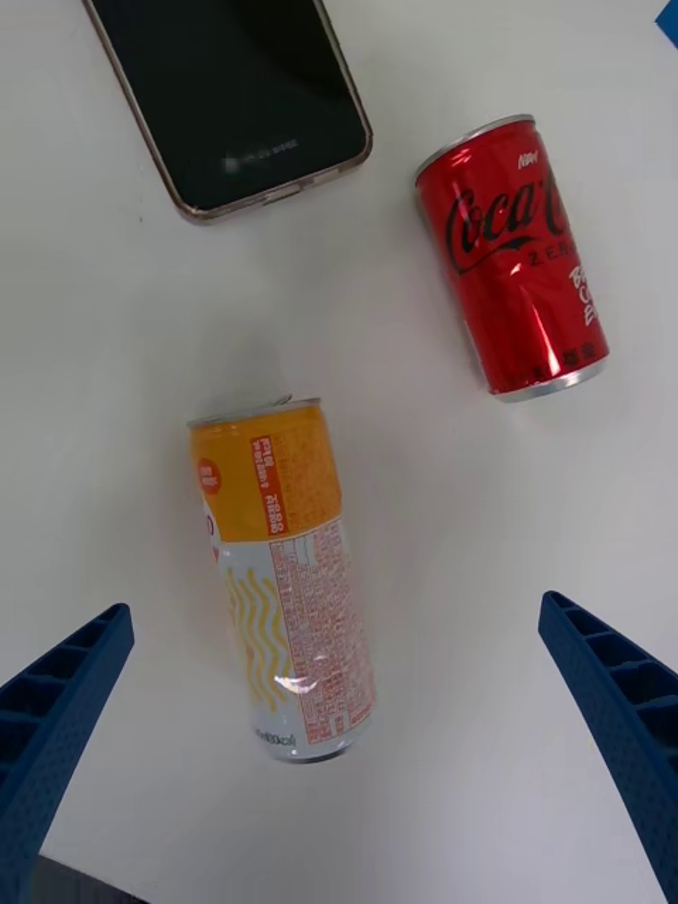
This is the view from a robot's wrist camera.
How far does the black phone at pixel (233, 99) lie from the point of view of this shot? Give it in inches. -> 7.6
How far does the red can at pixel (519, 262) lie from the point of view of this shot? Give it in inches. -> 8.4
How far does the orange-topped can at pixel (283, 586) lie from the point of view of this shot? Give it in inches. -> 7.6
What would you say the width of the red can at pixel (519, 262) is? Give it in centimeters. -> 5.1
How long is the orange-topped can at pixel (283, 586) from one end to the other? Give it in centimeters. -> 12.8
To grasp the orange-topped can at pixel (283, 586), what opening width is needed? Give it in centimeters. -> 4.4
